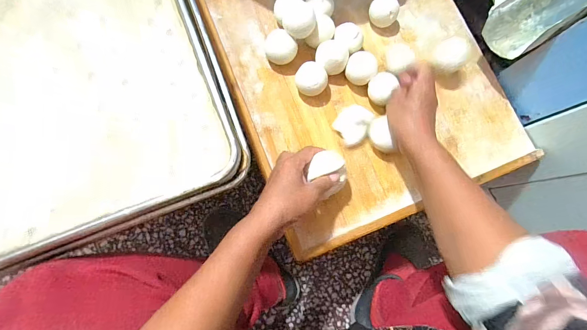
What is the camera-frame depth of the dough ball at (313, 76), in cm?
44.9
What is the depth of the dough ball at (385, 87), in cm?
45.6
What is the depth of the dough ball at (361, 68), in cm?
45.9
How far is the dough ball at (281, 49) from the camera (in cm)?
45.7
